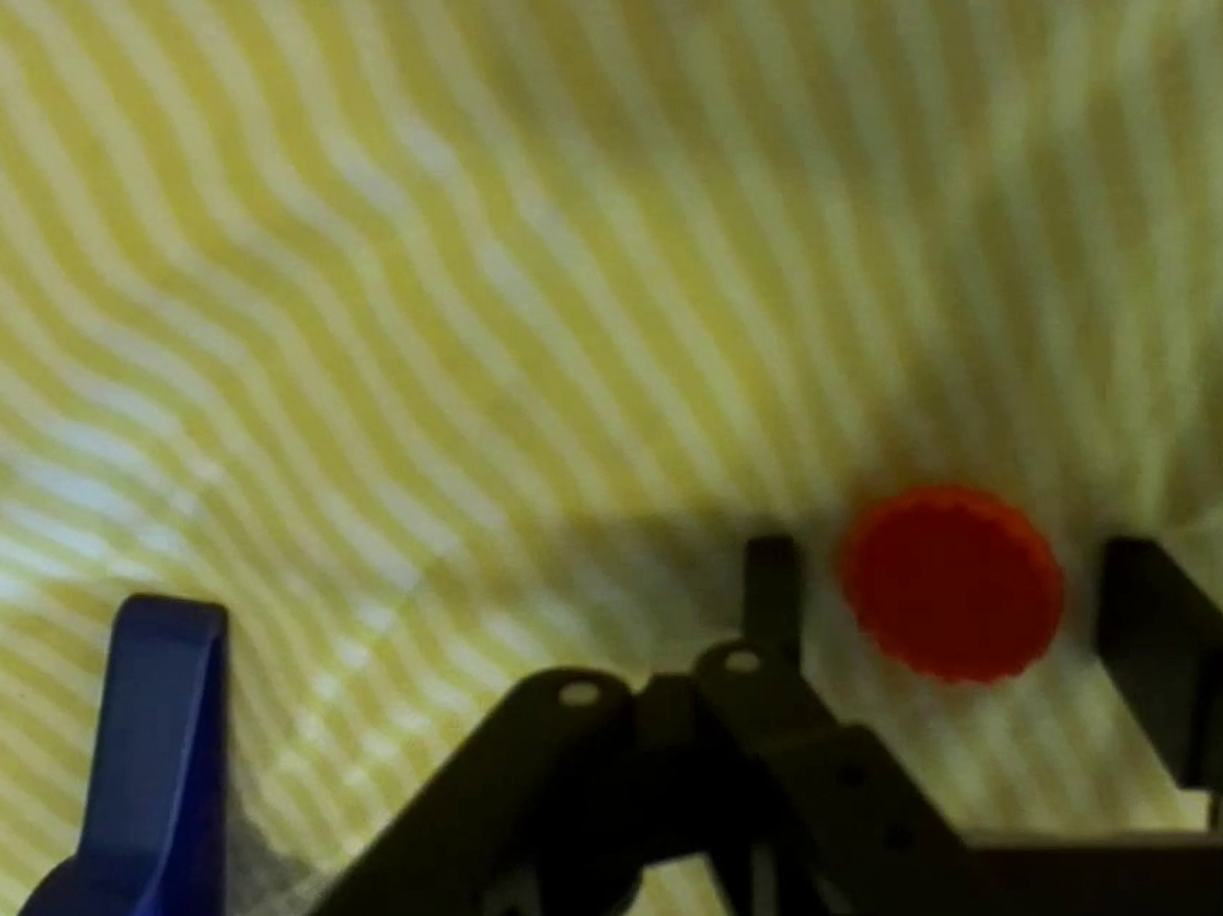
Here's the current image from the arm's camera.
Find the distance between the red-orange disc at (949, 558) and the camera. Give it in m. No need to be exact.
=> Looking through the camera, the red-orange disc at (949, 558) is about 0.15 metres away.
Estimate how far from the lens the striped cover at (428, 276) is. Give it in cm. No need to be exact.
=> The striped cover at (428, 276) lies at roughly 13 centimetres from the camera.
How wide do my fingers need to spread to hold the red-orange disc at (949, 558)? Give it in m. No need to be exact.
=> To fit around the red-orange disc at (949, 558), the fingers should spread 0.03 metres.
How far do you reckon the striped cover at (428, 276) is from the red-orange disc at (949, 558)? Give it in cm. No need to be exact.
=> Between the striped cover at (428, 276) and the red-orange disc at (949, 558), the distance is 8 centimetres.
